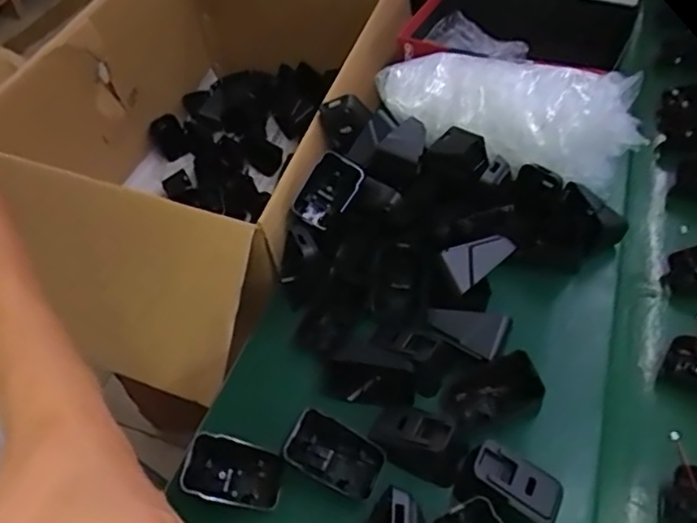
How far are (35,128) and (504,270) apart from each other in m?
0.688

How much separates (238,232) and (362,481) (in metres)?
0.225

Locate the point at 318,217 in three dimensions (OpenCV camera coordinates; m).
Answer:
(-0.028, -0.042, 0.585)

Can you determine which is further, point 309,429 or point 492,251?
point 492,251

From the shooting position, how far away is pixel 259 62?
1007mm

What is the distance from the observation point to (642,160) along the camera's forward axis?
2.284ft

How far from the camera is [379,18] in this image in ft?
2.797

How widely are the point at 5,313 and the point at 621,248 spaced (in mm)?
518

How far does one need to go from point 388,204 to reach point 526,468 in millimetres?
251

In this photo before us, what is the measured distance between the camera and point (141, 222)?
529 millimetres

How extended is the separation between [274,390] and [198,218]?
0.161 metres

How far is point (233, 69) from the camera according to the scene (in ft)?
3.476

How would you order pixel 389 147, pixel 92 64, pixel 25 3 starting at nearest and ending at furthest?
pixel 389 147 < pixel 92 64 < pixel 25 3

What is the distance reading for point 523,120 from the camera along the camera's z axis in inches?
23.29

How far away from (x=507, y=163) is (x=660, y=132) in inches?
10.72

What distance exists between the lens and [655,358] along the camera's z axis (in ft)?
1.680

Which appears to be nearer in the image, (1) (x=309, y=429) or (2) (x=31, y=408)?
(2) (x=31, y=408)

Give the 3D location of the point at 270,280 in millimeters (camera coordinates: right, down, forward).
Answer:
(-72, 18, 571)

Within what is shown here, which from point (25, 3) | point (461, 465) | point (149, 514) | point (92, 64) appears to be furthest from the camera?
point (25, 3)

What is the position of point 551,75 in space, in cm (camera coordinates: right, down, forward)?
(19.4, -17.9, 59.1)

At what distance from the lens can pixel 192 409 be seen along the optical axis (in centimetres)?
57.1

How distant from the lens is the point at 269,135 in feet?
3.304

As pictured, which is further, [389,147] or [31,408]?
[389,147]
